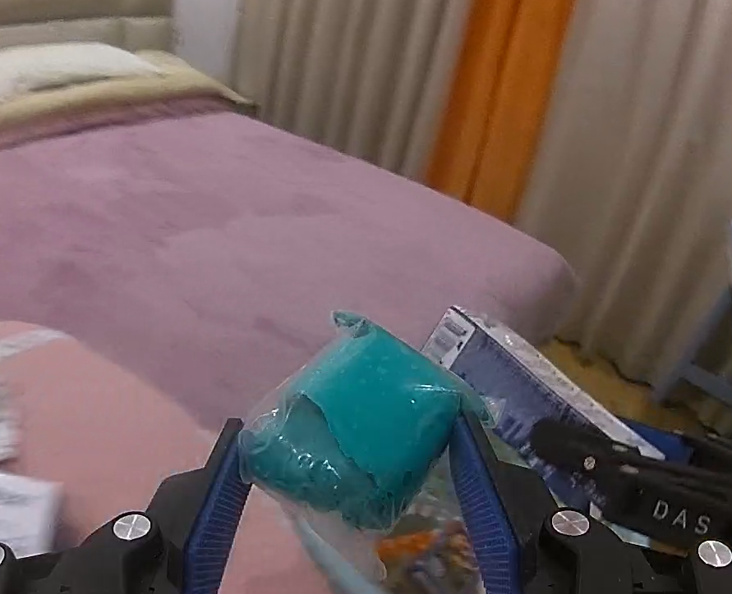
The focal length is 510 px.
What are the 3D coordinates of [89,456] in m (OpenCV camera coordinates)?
(-0.162, 0.093, 0.254)

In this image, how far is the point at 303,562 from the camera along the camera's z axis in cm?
23.8

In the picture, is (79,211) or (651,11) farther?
(651,11)

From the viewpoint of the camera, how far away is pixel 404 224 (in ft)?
3.798

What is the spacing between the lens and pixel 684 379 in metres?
1.582

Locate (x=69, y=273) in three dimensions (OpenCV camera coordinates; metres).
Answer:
(-0.481, -0.039, 0.722)

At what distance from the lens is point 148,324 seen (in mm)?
662

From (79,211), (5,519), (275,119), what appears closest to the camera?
(5,519)

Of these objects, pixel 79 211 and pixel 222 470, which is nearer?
pixel 222 470

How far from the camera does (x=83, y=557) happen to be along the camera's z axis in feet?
0.205

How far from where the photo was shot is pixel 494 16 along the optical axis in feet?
5.219

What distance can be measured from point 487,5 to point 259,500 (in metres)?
1.881

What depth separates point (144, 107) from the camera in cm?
154.3

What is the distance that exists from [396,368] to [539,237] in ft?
5.935

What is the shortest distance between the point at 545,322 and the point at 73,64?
168.9 cm

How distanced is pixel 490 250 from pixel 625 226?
0.779 m

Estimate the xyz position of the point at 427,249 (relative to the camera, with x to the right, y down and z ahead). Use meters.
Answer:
(0.130, -0.102, 1.062)

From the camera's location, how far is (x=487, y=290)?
3.194 ft

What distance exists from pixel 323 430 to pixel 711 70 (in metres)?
1.757

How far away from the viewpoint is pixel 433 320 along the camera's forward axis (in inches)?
32.78

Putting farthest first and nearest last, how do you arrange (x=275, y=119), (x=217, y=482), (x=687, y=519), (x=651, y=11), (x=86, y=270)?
(x=275, y=119) > (x=651, y=11) > (x=86, y=270) > (x=687, y=519) > (x=217, y=482)

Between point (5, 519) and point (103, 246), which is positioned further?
point (103, 246)

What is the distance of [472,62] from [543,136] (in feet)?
1.269
